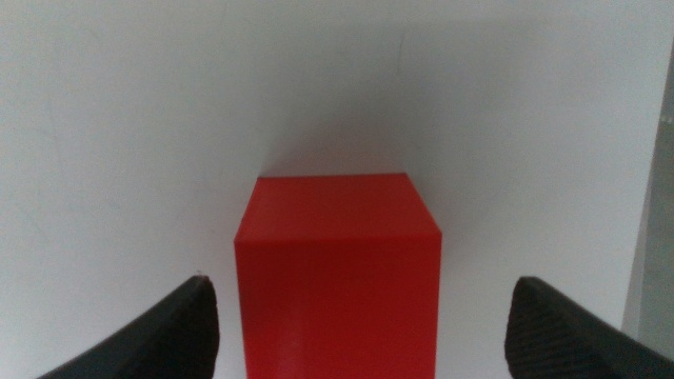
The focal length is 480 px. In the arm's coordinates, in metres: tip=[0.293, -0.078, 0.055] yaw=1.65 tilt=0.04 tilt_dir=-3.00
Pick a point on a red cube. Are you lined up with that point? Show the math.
Red cube: at (336, 276)
Going straight down, the gripper lands at: (363, 311)
Gap right in the image ≈ -0.006 m
Gap up in the image ≈ 0.011 m
Image right, in the arm's axes = (cos(yaw), sin(yaw)) = (cos(1.65), sin(1.65)) = (-0.079, 0.997)
Image up, in the arm's axes = (-sin(yaw), cos(yaw)) = (-0.997, -0.079)
Move = gap right * image right + gap up * image up = -0.006 * (-0.079, 0.997) + 0.011 * (-0.997, -0.079) = (-0.010, -0.007) m
New position = tip + move = (0.293, -0.078) + (-0.010, -0.007) = (0.283, -0.085) m
Distance to move = sqrt((-0.010)^2 + (-0.007)^2) = 0.012 m
Lined up (within 0.02 m)? 0.012 < 0.02, so yes
